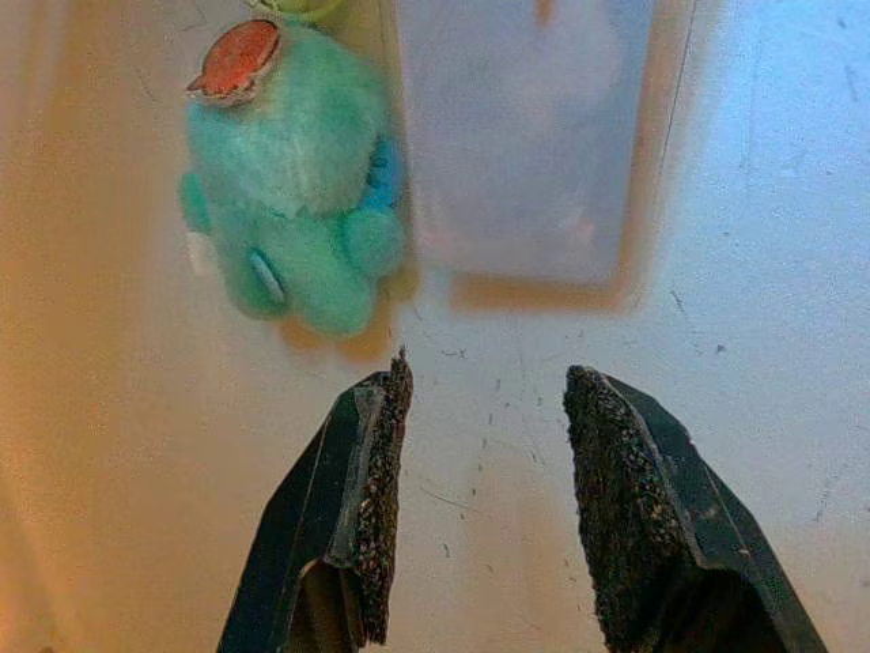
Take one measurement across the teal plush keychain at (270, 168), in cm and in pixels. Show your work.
Physical span ≈ 5.8 cm
Edges: (192, 168), (400, 168)
Span in pixels = 400 - 192 = 208 px
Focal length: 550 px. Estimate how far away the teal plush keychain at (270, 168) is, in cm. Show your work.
Distance = focal length · physical span / span in pixels = 550 · 5.8 / 208 = 15.3 cm
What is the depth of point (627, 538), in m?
0.079
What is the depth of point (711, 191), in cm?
12.4
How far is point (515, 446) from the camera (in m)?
0.176
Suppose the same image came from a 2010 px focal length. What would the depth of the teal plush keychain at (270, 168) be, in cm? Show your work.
Distance = focal length · physical span / span in pixels = 2010 · 5.8 / 208 = 56.0 cm
